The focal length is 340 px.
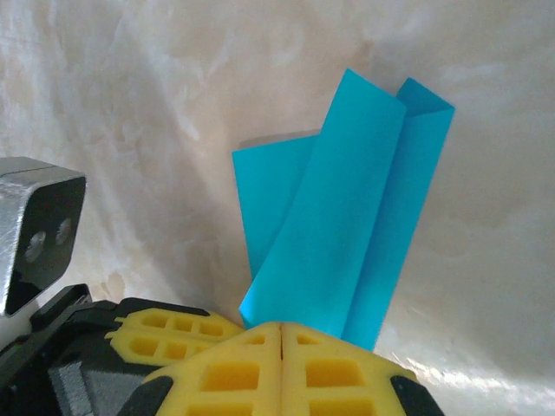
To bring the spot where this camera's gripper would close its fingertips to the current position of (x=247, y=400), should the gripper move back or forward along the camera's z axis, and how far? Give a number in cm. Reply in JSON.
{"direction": "back", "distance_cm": 3.5}

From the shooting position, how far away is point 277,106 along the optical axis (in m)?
0.125

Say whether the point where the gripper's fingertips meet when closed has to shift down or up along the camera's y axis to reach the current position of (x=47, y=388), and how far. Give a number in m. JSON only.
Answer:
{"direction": "down", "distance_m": 0.024}

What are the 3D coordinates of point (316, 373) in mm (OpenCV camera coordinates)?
(8, 34, 72)

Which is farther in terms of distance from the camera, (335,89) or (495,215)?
(335,89)

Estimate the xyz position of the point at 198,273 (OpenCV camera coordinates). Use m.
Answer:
(-0.040, 0.031, 0.172)

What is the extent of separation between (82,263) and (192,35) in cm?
20.8

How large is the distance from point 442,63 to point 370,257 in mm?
56

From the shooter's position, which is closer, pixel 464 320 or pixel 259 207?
pixel 464 320

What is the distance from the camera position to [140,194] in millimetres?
196

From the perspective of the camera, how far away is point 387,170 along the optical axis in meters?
0.094

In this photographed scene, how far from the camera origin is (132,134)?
193mm

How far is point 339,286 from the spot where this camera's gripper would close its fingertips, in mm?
24

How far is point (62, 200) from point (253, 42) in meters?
0.090

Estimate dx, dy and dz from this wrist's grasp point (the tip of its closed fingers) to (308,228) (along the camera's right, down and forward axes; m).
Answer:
(0.009, -0.030, 0.011)

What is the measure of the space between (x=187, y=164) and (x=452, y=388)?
13.7 cm

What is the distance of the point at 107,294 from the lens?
9.76 inches

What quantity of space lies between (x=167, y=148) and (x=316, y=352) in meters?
0.134

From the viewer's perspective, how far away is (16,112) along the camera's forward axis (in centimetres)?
32.5

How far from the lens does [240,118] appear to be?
137 mm

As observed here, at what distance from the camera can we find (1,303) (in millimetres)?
103

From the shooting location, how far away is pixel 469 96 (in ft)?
0.281

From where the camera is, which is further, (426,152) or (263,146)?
(263,146)

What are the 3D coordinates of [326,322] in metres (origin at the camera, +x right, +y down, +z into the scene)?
(0.015, 0.035, 0.107)

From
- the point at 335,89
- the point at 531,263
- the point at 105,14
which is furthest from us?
the point at 105,14

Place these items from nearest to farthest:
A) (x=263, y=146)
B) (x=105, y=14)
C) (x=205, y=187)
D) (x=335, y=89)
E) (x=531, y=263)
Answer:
(x=531, y=263), (x=335, y=89), (x=263, y=146), (x=205, y=187), (x=105, y=14)

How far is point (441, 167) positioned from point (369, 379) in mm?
59
